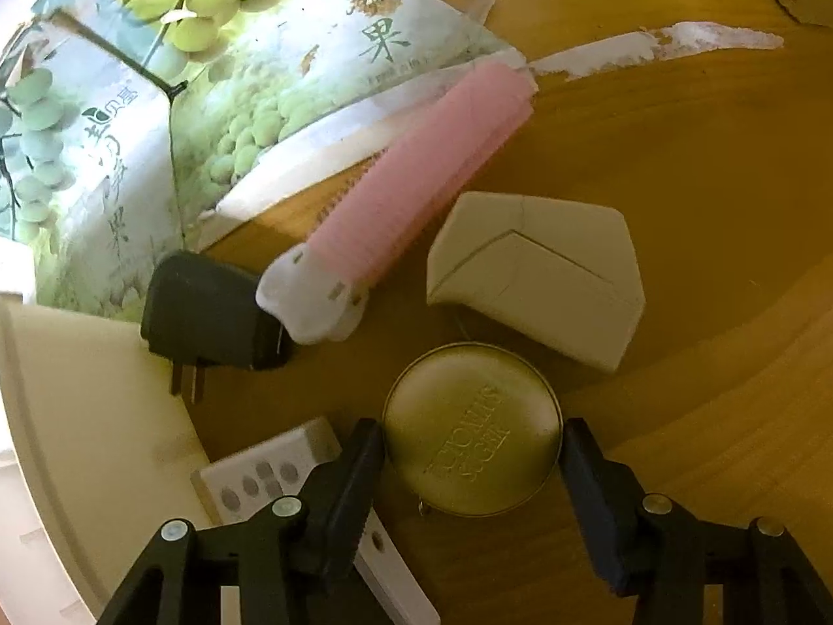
Should the black plug adapter at pixel (206, 313) go down or up in the frame in order to reach the pink comb at pixel (415, 182)? up
In this image, would the black plug adapter at pixel (206, 313) be right or left of the white folded box at pixel (533, 287)? left
As the frame is displayed, does the white folded box at pixel (533, 287) sit down or up from the pink comb at pixel (415, 182)? down
Horizontal position check: is the pink comb at pixel (415, 182) right or left of the black plug adapter at pixel (206, 313) in the image? right
To bring the round gold tin at pixel (473, 431) to the black plug adapter at pixel (206, 313), is the motion to the right or to the left in the image? left
vertically in the picture, does the black plug adapter at pixel (206, 313) go down or up to reach the round gold tin at pixel (473, 431)? down
